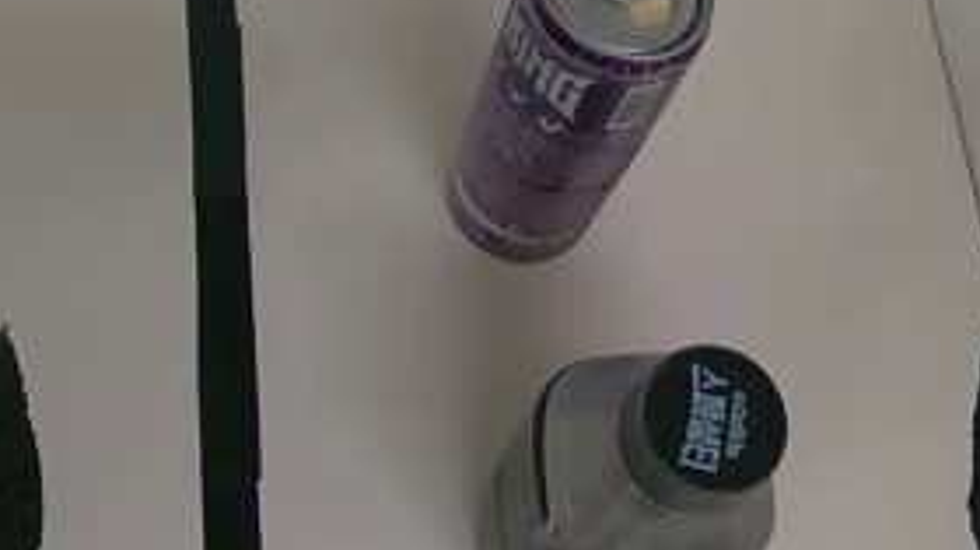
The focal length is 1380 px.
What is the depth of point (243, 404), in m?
0.476
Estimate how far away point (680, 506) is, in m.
0.340
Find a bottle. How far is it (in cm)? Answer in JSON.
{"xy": [628, 509], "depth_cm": 35.6}
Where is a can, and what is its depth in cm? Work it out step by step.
Position in the image: (607, 26)
Edges: (496, 43), (653, 121)
Apparent size = sqrt((653 - 496)^2 + (121 - 43)^2) = 175 px
Physical size ≈ 5.3 cm
Distance from the camera = focal length * physical size / apparent size = 1380 * 5.3 / 175 = 41.8 cm
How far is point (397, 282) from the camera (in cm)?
50.8
